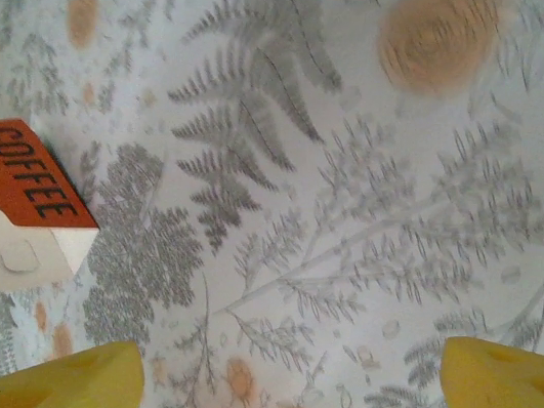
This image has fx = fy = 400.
Q: So how far away from us is point column 53, row 36 in this picture? [cm] Answer in JSON.
A: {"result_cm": 29.6}
Q: So how far away from us is the orange-and-white coffee carton at column 17, row 206 in this picture? [cm] Answer in JSON.
A: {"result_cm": 24.5}
Q: So how far away from us is point column 366, row 268 in this picture? [cm] Answer in JSON.
A: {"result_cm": 15.5}
Q: So how far away from us is point column 44, row 161 in this picture? [cm] Answer in JSON.
A: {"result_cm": 28.8}
Q: So how far away from us is point column 233, row 78 in this picture? [cm] Answer in JSON.
A: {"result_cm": 19.2}
